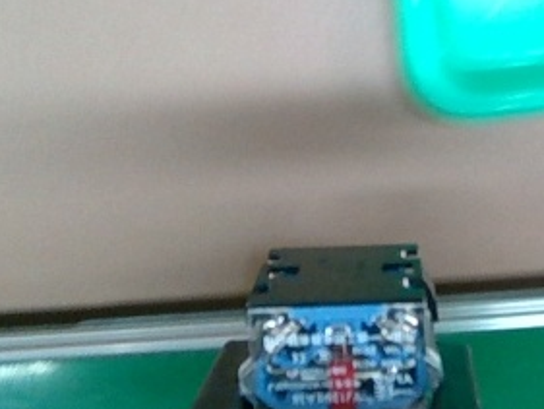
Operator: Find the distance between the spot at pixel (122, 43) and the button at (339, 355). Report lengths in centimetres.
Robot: 22.9 cm
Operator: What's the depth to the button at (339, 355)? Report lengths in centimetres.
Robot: 14.1 cm
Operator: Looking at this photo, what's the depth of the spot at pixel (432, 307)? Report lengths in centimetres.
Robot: 15.7 cm
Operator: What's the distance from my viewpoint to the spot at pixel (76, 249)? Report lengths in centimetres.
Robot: 36.0 cm
